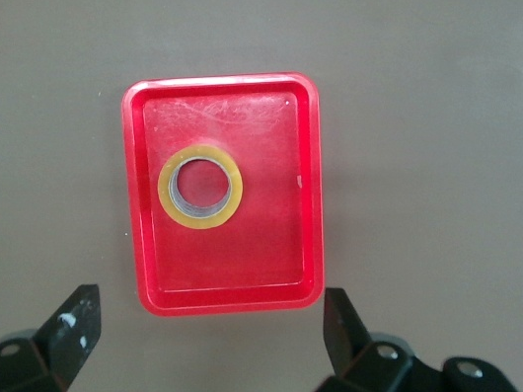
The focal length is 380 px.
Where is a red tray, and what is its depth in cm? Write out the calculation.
Location: (257, 262)
Edges: (218, 77), (230, 311)
Span in pixels = √((230 − 218)² + (311 − 77)²) = 234 px
Real span ≈ 33.3 cm
Distance from the camera = focal length × real span ÷ span in pixels = 380 × 33.3 ÷ 234 = 54.1 cm
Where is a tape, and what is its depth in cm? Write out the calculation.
Location: (191, 215)
Edges: (158, 187), (242, 187)
Span in pixels = 242 − 158 = 84 px
Real span ≈ 10.9 cm
Distance from the camera = focal length × real span ÷ span in pixels = 380 × 10.9 ÷ 84 = 49.3 cm
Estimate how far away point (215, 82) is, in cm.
51.8
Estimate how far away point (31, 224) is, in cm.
55.3
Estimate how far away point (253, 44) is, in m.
0.531
